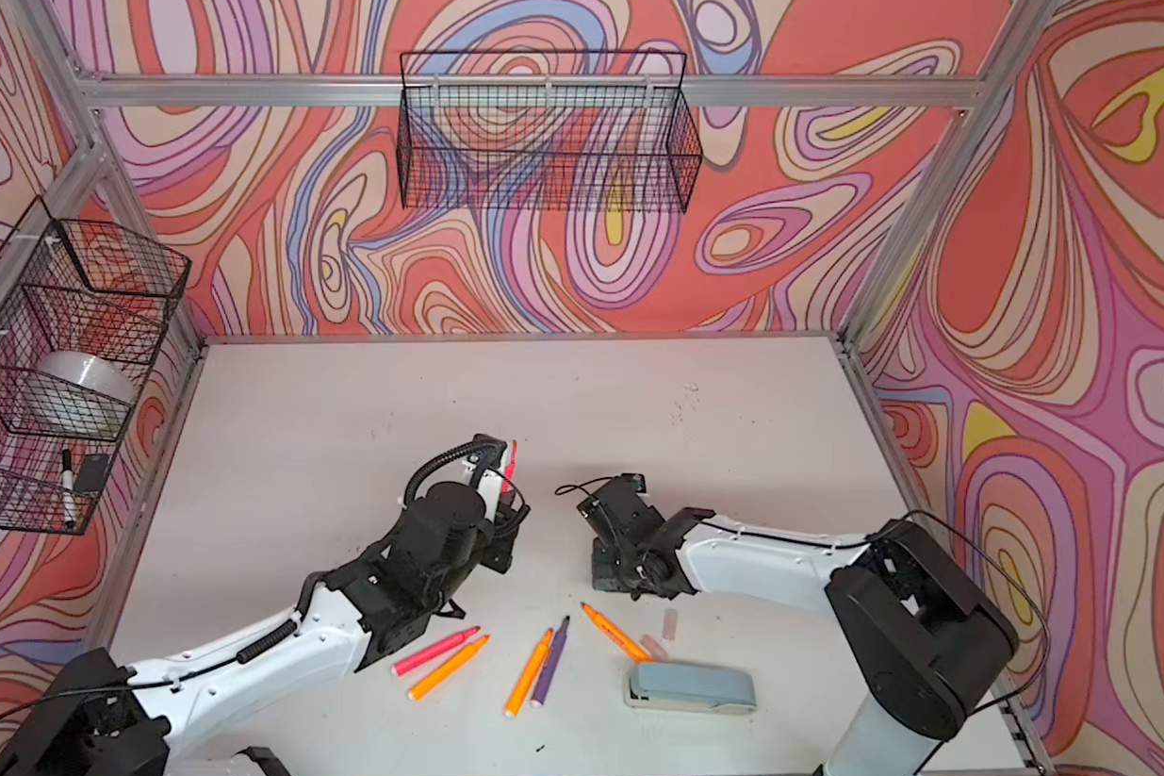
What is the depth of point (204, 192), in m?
1.052
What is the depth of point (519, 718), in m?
0.823
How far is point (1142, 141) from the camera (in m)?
0.722
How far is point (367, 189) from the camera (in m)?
1.059
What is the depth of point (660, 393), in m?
1.179
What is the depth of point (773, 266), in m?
1.185
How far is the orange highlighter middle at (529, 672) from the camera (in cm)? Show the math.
Real size ≈ 12.0 cm
Opposite edges: (508, 717), (550, 628)
Size in pixels = sqrt((550 - 508)^2 + (717 - 628)^2) = 98 px
Focal length ≈ 690 px
Distance = focal length * real size / size in pixels = 690 * 12.0 / 98 = 84.5 cm
